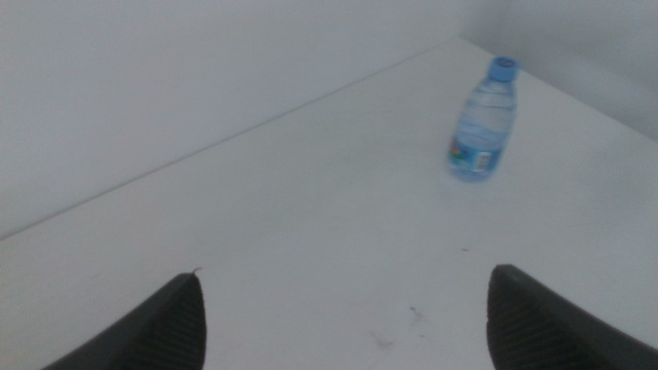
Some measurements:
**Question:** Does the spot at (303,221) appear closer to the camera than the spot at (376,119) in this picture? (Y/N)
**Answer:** Y

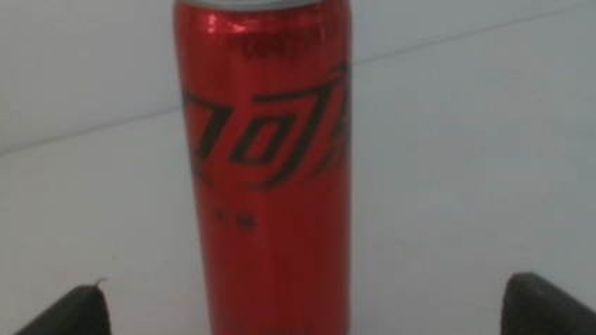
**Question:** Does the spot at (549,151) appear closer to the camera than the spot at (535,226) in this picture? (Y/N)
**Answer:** N

